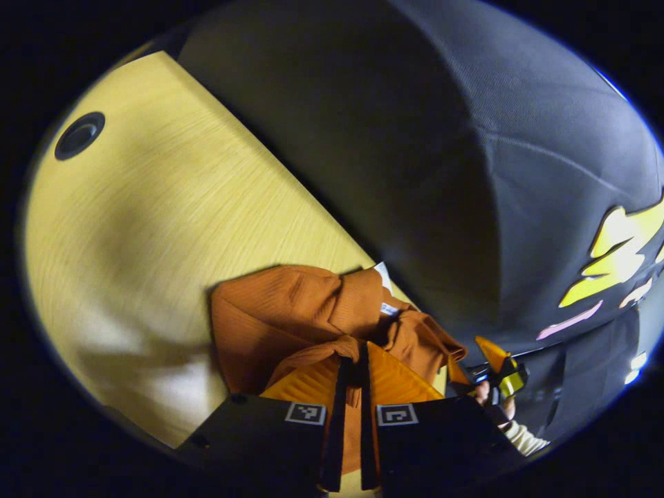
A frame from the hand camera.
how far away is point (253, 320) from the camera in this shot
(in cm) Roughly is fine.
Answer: Roughly 14 centimeters.
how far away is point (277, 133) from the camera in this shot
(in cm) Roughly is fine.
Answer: Roughly 22 centimeters.
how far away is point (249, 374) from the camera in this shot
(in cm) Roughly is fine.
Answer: Roughly 12 centimeters.
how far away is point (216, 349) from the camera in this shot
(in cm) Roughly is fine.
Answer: Roughly 12 centimeters.
